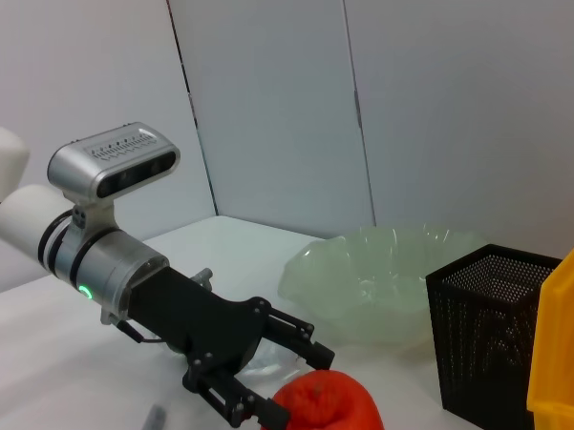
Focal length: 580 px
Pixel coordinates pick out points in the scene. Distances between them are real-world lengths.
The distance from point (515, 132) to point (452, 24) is 127 mm.
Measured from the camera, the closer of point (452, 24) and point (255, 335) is point (255, 335).
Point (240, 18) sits 854 mm from the camera.
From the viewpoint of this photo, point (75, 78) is 916 mm away.
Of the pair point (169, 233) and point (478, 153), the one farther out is point (169, 233).
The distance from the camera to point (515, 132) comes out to 562 mm.
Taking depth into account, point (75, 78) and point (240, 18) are 278 mm apart.
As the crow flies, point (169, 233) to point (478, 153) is 599 mm.
